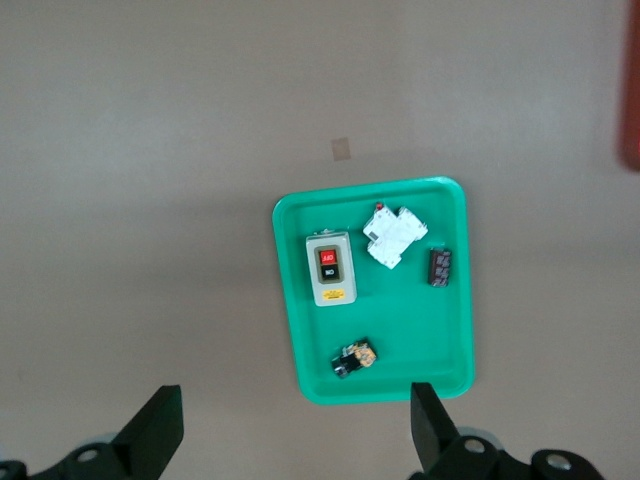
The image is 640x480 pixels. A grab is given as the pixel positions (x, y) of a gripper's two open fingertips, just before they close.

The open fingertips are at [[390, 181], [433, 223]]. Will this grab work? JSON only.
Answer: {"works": false, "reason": "slips"}

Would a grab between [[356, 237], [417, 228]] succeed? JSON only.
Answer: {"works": false, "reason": "finger_hits_object"}

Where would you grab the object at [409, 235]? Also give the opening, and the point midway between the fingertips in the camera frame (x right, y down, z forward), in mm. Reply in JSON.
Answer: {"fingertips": [[362, 237], [424, 217]], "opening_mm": 90, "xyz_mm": [98, -23, 545]}

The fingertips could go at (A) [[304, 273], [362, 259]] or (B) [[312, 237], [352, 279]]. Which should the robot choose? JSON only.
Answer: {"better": "A", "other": "too_narrow"}

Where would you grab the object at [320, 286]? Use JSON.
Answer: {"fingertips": [[306, 268], [360, 262]]}

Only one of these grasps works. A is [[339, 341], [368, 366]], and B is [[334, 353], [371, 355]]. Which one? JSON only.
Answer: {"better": "A", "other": "too_narrow"}

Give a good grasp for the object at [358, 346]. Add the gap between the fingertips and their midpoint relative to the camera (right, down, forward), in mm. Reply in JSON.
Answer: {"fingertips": [[327, 356], [381, 351]], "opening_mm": 84, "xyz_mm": [48, 170, 599]}

